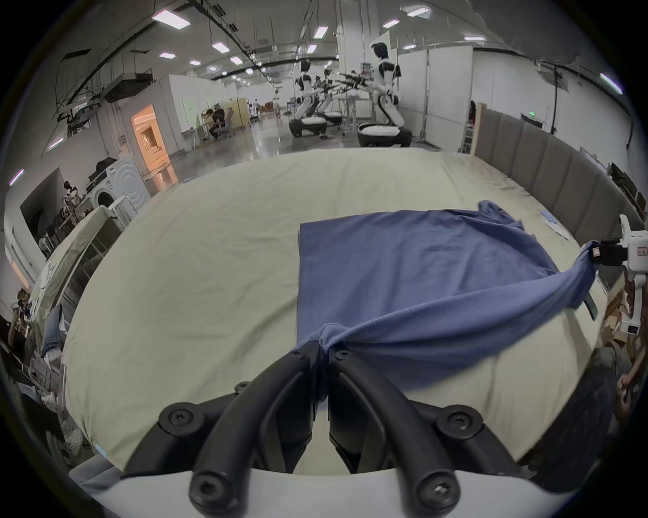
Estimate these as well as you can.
- which is deeper point column 296, row 138 or point column 429, row 180
- point column 296, row 138
- depth from camera for point column 236, row 334
- 23.3 cm
- What distance is point column 305, row 181 from the camera at?
- 55.9 cm
- At what distance from the camera does point column 301, row 91 appear?
- 259.5 cm
